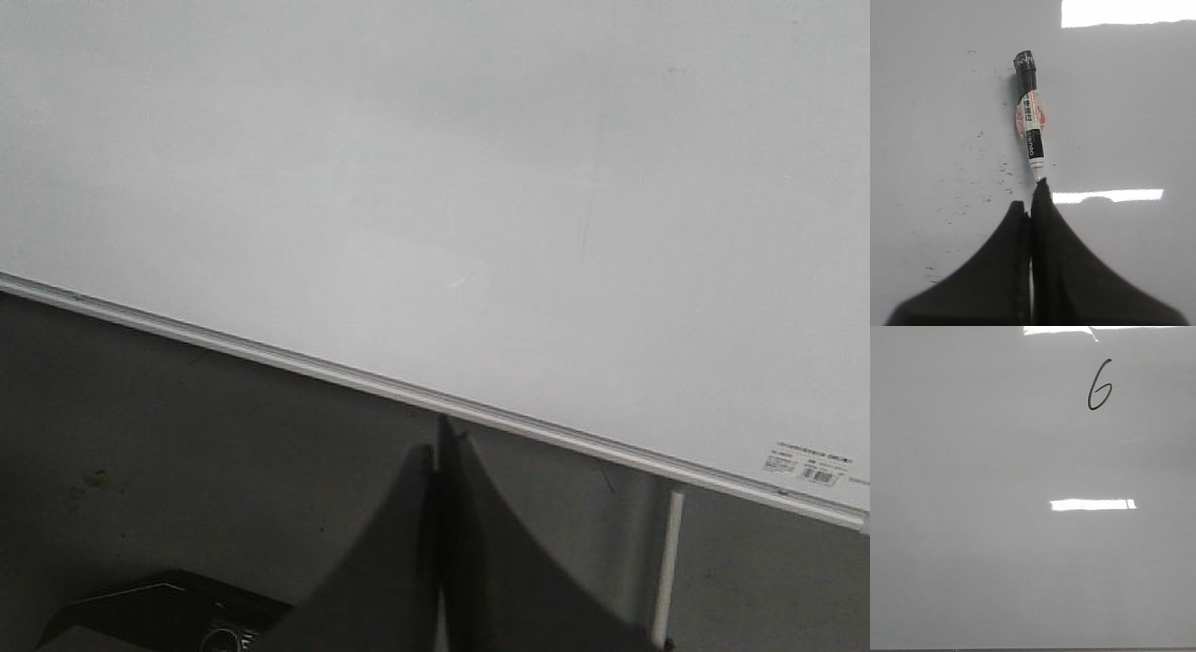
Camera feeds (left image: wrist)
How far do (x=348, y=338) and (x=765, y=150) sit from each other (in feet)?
0.922

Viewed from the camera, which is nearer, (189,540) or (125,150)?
(125,150)

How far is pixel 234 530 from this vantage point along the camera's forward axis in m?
1.114

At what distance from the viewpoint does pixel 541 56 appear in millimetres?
344

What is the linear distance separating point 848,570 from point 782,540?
109 mm

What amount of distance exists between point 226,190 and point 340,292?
9.8cm

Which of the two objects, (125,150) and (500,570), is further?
(125,150)

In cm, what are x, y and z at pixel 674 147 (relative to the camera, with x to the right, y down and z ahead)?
(12.7, -8.5, 35.2)

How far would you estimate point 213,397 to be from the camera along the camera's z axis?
119.9cm

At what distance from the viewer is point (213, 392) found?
120.1 cm

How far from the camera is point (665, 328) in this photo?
1.340 ft

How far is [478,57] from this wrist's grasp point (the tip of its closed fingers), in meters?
0.288

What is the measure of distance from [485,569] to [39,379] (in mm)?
1343

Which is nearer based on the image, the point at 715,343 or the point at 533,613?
the point at 533,613

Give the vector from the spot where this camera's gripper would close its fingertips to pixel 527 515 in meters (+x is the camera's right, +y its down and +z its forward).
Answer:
(0.159, 0.310, 1.003)

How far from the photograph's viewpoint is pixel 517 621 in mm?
64

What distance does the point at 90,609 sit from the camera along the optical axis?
36.51 inches

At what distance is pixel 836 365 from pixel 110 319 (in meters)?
0.495

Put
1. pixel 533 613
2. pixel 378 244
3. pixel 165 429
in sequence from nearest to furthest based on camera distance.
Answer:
1. pixel 533 613
2. pixel 378 244
3. pixel 165 429

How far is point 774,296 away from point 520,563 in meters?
0.358

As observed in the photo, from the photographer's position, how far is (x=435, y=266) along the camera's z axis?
425 mm

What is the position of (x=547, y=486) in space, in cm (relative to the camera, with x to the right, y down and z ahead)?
(19.7, 29.9, 113.6)

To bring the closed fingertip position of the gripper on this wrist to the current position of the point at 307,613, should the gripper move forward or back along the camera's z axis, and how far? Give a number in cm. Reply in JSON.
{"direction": "back", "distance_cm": 4.9}

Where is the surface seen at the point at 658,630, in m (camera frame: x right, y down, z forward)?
(0.319, 0.447, 0.945)

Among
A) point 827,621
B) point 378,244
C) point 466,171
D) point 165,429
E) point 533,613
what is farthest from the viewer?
point 165,429

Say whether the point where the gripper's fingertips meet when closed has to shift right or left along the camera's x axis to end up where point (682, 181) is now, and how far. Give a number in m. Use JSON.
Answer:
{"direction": "right", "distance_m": 0.131}

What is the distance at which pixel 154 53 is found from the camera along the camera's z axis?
0.393 metres
